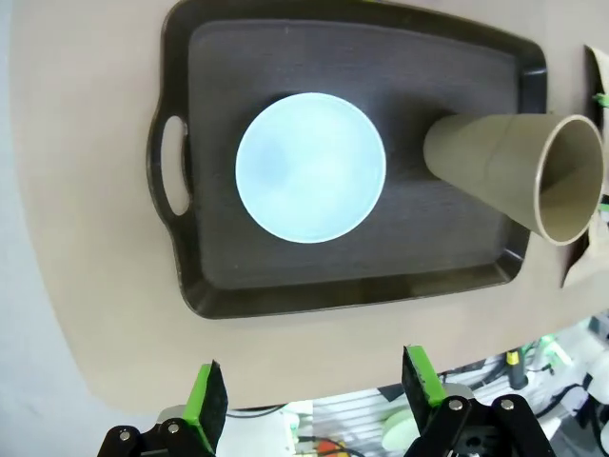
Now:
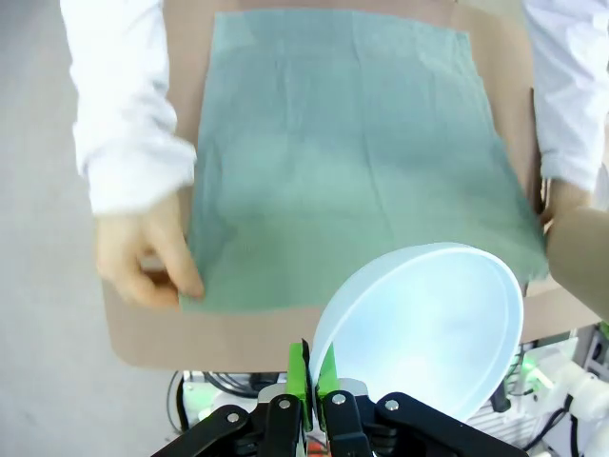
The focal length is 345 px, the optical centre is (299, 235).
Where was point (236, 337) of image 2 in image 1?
[241, 369]
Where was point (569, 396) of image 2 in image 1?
[588, 375]
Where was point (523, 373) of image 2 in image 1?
[541, 347]
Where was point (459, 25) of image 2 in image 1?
out of view
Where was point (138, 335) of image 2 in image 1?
[122, 377]
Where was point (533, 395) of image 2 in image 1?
[550, 370]
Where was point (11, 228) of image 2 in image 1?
out of view
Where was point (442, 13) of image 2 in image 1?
out of view
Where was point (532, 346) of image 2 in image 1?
hidden
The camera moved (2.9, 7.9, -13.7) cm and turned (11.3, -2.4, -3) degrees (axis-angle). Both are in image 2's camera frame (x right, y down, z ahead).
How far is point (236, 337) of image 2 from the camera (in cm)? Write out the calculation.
Match in image 1: (241, 369)
Lens distortion: too large to triangulate
Depth ≈ 49.0 cm
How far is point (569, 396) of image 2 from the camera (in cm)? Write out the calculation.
Match in image 1: (588, 375)
Lens distortion: too large to triangulate
Depth ≈ 60.5 cm
